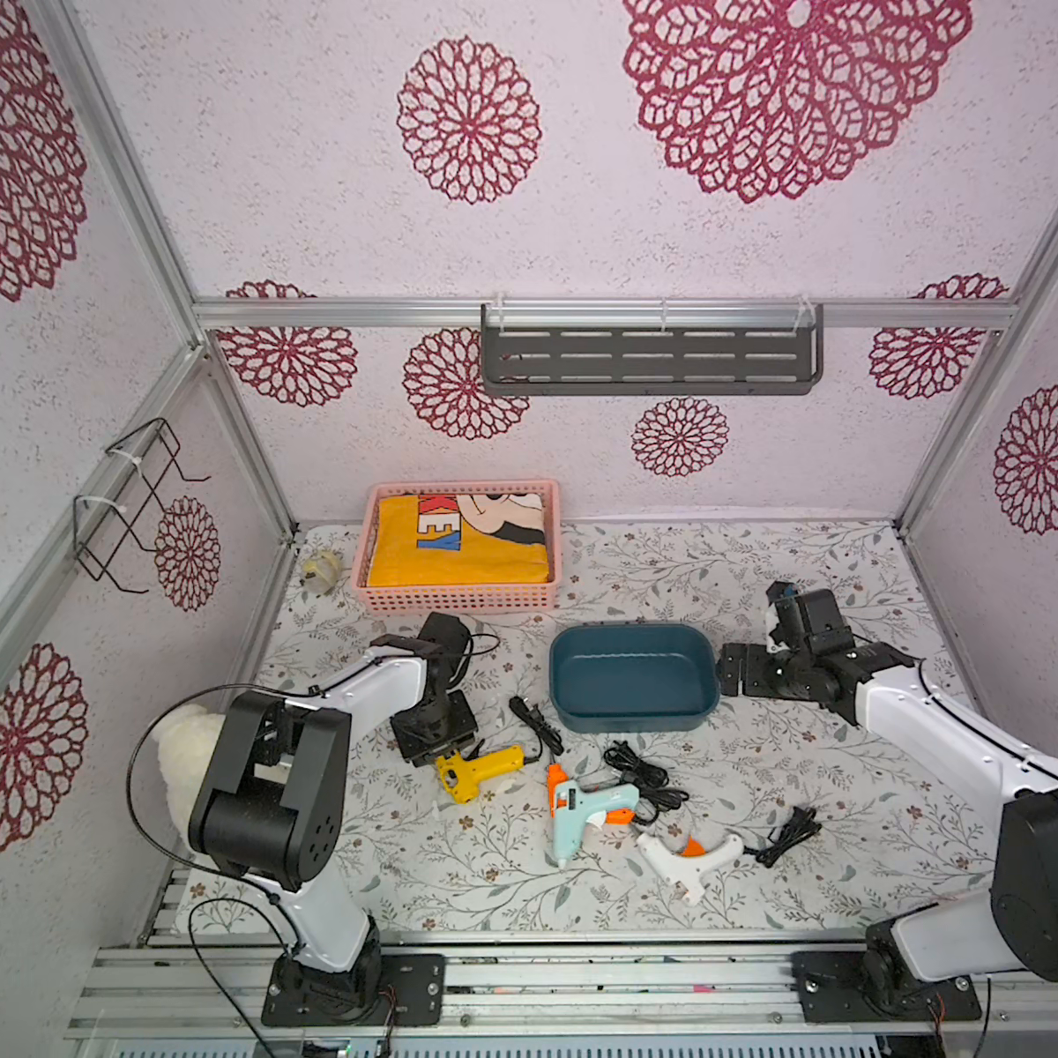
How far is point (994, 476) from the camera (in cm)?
104.8
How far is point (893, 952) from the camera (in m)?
0.662
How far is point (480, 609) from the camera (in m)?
1.097
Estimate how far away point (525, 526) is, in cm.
115.1
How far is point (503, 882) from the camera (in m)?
0.837
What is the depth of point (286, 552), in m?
1.262
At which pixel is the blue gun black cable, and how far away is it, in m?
(652, 783), 0.891 m
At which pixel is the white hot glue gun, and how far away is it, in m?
(684, 873), 0.827 m
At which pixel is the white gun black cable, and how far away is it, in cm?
(801, 823), 86.8 cm
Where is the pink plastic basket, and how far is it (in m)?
(508, 598), 1.075 m
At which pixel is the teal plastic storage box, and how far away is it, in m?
(601, 677), 1.031 m
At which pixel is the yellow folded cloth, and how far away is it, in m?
(478, 538), 1.127 m
